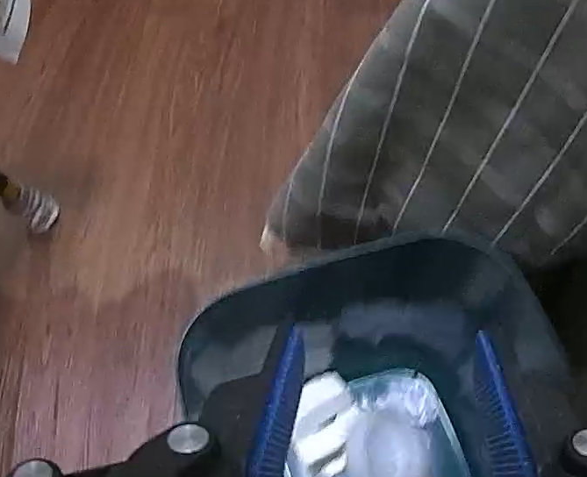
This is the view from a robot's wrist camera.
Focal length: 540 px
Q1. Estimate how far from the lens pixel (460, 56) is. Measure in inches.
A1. 9.7 inches

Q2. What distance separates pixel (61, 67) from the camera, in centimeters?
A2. 84.9 centimeters

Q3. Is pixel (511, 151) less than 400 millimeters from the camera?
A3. yep

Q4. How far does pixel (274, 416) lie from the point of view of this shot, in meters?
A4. 0.092 meters

